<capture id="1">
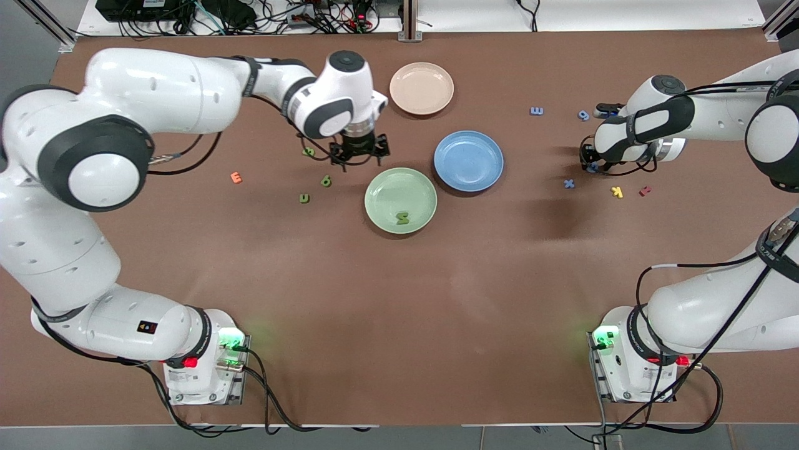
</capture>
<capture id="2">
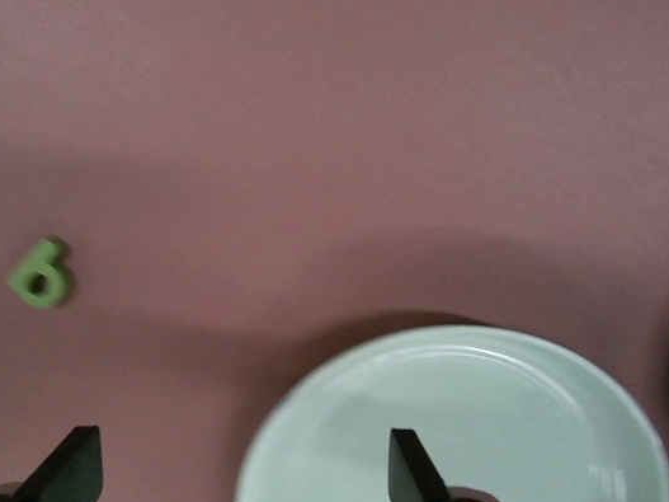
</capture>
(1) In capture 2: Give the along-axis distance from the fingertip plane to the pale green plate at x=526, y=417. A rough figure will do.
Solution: 7 centimeters
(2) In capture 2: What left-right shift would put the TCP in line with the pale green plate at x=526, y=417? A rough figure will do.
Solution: right 13 centimeters
